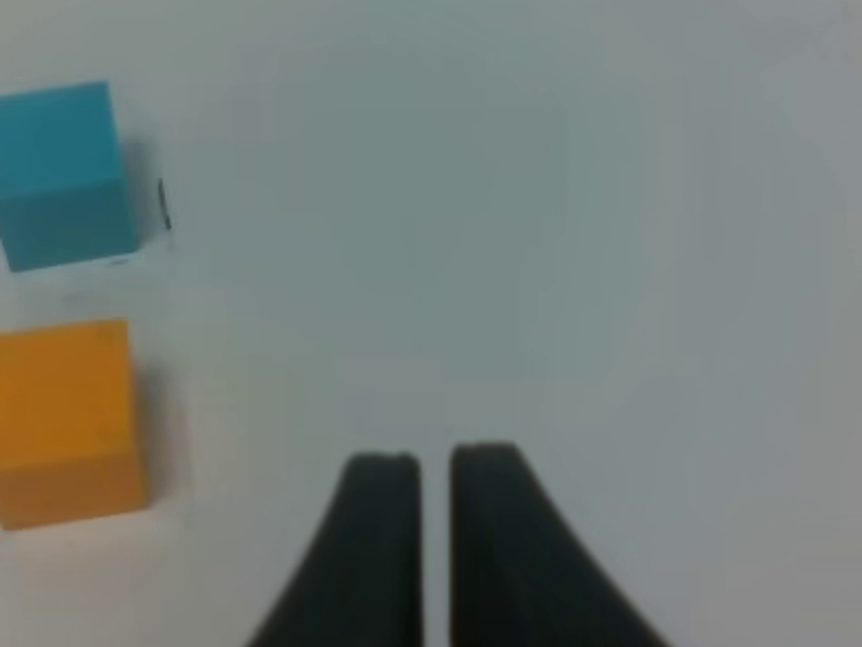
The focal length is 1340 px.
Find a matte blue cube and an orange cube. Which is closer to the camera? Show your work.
Matte blue cube: at (53, 161), depth ≈ 40.4 cm
Orange cube: at (58, 458), depth ≈ 34.9 cm
Compare the depths: 34.9 < 40.4
Closer: orange cube
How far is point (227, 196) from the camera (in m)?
0.451
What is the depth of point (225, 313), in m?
0.421
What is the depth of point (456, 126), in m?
0.473
